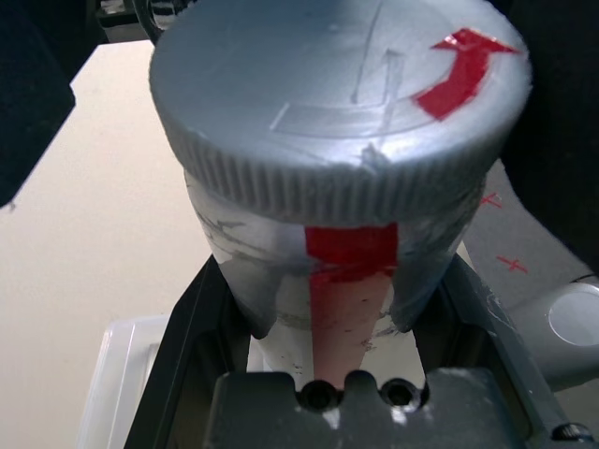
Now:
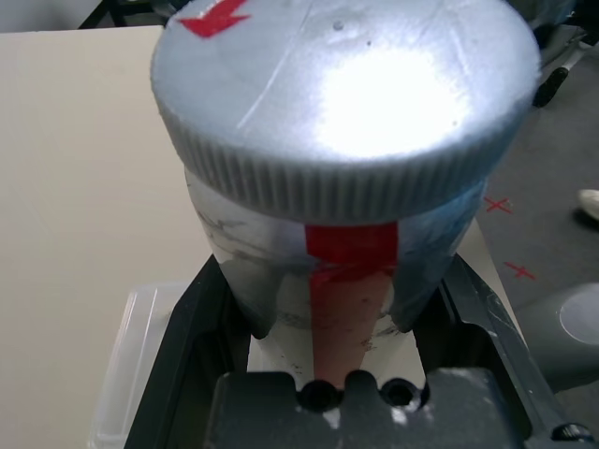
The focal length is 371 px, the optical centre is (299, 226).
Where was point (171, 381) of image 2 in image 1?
on the gripper
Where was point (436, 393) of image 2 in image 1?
on the gripper
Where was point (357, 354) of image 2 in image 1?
on the gripper
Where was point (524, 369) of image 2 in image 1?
on the gripper
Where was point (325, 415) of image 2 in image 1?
on the gripper
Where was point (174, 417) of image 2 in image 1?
on the gripper
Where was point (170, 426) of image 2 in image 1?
on the gripper
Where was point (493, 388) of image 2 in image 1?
on the gripper
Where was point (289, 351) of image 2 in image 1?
on the gripper
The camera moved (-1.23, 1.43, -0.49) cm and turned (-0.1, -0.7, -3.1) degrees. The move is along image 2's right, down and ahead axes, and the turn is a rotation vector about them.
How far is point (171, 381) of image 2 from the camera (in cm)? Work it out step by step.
In image 1: it moves with the camera, so can't triangulate
Depth ≈ 7.1 cm
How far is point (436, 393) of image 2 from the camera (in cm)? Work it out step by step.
In image 1: it moves with the camera, so can't triangulate
Depth ≈ 6.1 cm
